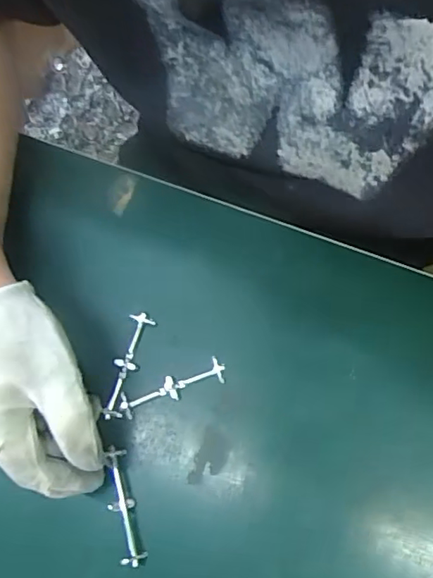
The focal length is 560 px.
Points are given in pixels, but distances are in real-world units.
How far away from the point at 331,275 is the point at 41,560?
26.8cm

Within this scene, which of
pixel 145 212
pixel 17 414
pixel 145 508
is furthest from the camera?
pixel 145 212

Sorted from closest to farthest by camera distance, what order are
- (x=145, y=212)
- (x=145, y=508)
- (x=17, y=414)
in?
1. (x=17, y=414)
2. (x=145, y=508)
3. (x=145, y=212)

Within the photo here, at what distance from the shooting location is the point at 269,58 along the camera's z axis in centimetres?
36.2

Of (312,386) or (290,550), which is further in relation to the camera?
(312,386)

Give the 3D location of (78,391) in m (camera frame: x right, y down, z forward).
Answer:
(-0.078, 0.060, 0.323)

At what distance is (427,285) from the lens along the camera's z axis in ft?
1.213

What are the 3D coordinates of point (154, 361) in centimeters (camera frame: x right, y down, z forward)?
(-4.0, 4.9, 37.0)

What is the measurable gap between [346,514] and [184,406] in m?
0.122

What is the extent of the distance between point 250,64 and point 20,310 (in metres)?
0.212

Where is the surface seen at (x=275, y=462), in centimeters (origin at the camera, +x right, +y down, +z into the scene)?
(3.8, 11.0, 34.2)

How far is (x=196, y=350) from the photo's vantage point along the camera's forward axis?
1.196 feet

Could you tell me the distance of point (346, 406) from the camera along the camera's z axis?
35.1cm

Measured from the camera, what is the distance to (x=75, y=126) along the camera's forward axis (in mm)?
1240

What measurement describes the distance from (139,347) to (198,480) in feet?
0.313

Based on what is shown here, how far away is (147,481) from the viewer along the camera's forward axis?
1.157 ft

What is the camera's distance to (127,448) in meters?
0.358

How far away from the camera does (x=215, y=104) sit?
0.418m

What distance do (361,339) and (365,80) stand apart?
0.512 feet

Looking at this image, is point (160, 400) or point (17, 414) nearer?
point (17, 414)

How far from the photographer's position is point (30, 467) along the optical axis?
0.314 m

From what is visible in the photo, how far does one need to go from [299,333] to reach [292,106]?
0.147m
